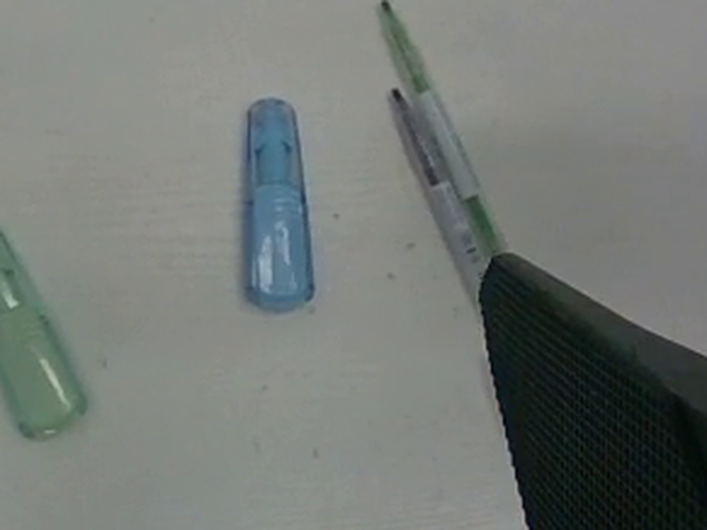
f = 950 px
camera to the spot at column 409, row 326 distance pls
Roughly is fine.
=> The camera is 40cm from the spot at column 409, row 326.
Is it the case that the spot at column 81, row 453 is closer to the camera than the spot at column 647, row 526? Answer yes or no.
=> no
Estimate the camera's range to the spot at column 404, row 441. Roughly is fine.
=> About 39cm.
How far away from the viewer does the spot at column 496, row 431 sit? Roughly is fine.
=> 40cm.
